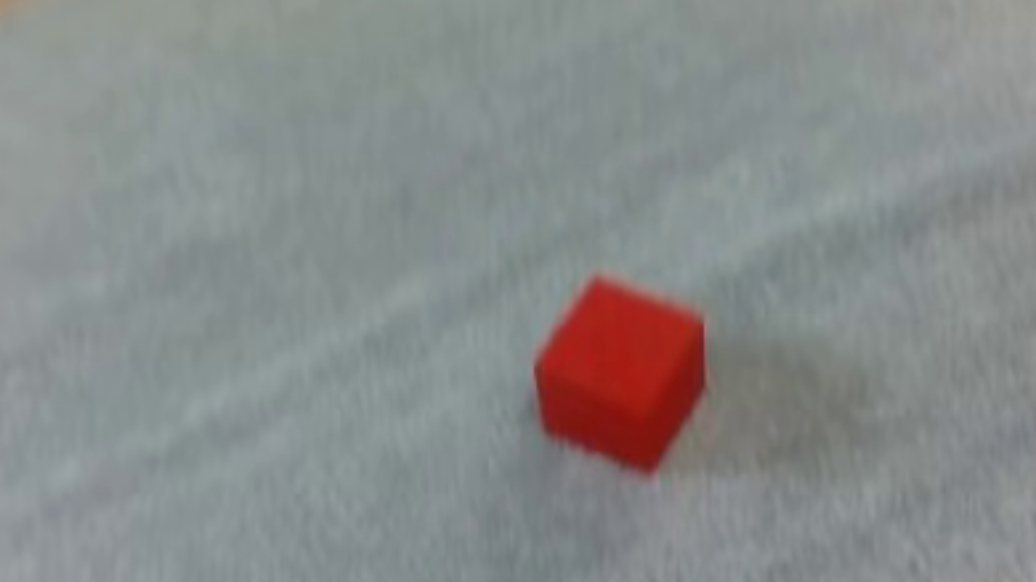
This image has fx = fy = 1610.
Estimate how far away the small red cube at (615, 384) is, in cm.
50.1
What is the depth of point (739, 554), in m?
0.474
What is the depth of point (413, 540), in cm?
48.5
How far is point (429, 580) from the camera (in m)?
0.477
